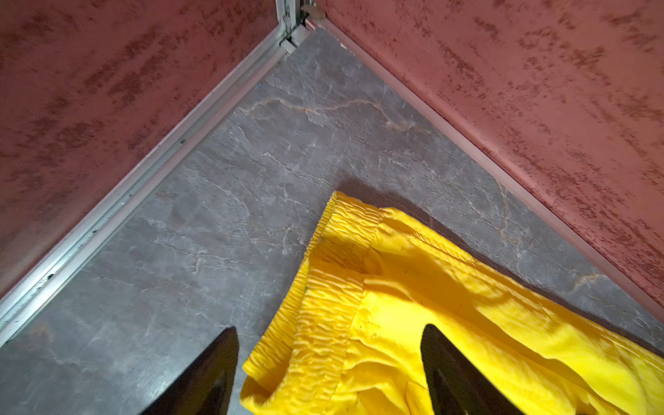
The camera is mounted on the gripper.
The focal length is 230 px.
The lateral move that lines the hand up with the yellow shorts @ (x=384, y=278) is 4.5 cm to the right.
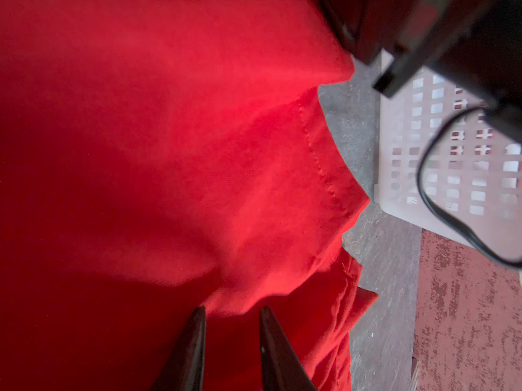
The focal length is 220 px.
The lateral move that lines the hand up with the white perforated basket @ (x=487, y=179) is 21.1 cm to the right.
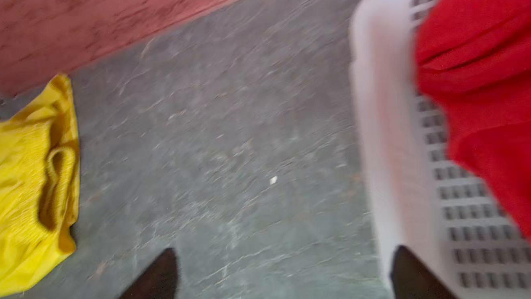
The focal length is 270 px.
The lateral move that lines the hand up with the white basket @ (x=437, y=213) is 14.5 cm to the right.
